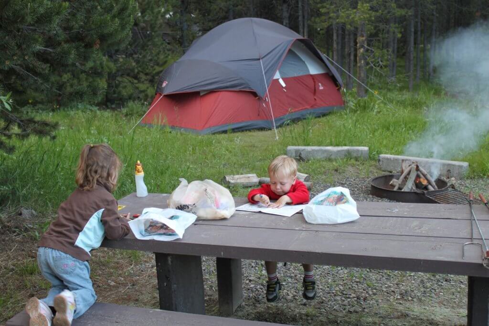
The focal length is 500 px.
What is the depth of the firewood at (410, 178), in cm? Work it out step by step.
Endpoints: (413, 164), (404, 191)
Physical span: about 29.2 cm
Span in the image = sqrt((413 - 404)^2 + (191 - 164)^2) = 28 px
Depth = focal length * physical span / span in the image = 500 * 29.2 / 28 = 521.4 cm
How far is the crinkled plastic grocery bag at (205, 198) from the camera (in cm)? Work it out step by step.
Endpoints: (174, 189), (234, 213)
Physical span: about 35.2 cm
Span in the image = sqrt((234 - 174)^2 + (213 - 189)^2) = 65 px
Depth = focal length * physical span / span in the image = 500 * 35.2 / 65 = 270.8 cm
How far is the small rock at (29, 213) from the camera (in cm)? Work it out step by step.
Endpoints: (19, 212), (37, 214)
Physical span: about 15.9 cm
Span in the image = sqrt((37 - 19)^2 + (214 - 212)^2) = 18 px
Depth = focal length * physical span / span in the image = 500 * 15.9 / 18 = 441.7 cm
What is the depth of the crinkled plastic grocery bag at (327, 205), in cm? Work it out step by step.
Endpoints: (302, 209), (357, 209)
Physical span: about 27.2 cm
Span in the image = 357 - 302 = 55 px
Depth = focal length * physical span / span in the image = 500 * 27.2 / 55 = 247.3 cm
